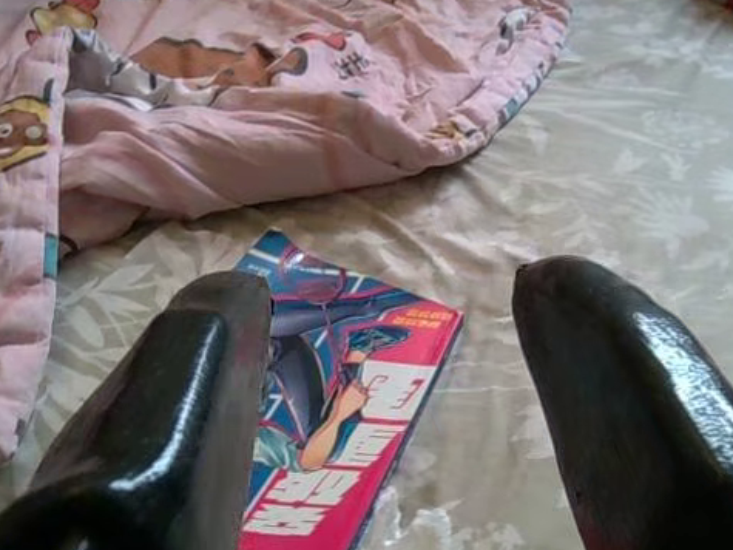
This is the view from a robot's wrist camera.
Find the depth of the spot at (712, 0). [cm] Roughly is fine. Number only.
99
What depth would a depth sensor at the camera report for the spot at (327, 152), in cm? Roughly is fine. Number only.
50
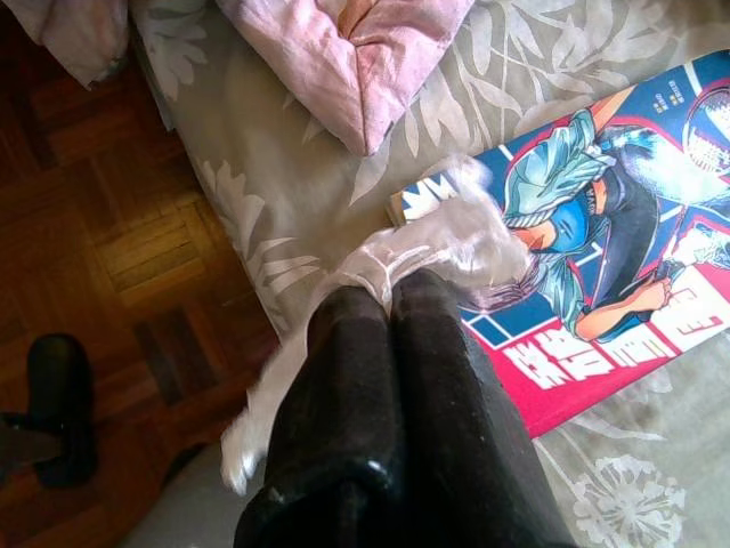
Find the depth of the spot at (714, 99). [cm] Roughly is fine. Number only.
27
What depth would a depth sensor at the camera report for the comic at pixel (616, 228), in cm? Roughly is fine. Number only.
26
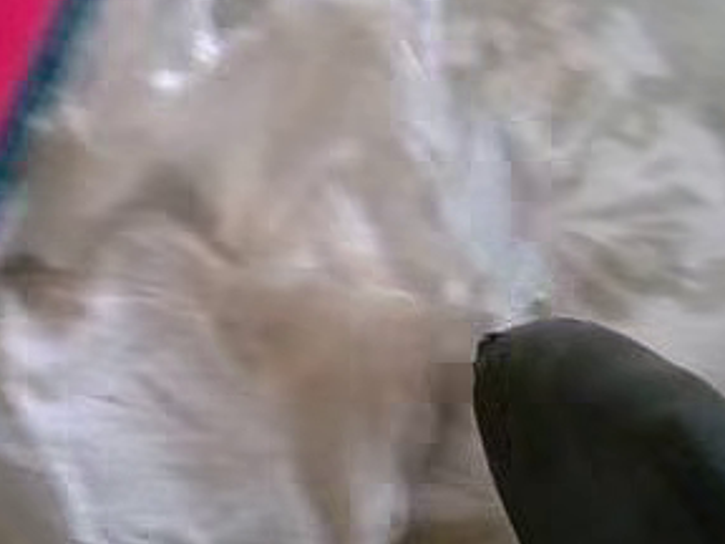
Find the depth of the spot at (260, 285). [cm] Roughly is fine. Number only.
11
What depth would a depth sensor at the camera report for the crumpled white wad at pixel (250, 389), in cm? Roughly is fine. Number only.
11
